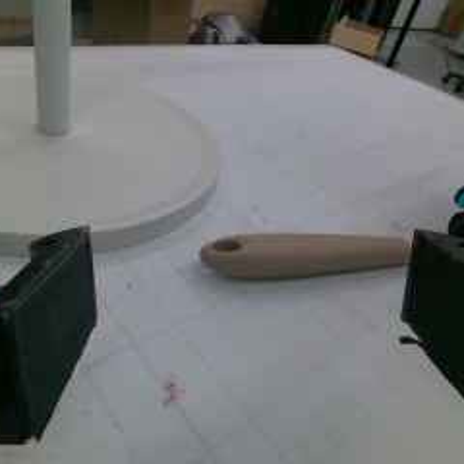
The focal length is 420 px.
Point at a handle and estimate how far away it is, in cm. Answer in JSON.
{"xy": [312, 254], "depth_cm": 20.2}
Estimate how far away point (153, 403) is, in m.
0.144
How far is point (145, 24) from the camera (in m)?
2.057
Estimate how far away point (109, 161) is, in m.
0.245
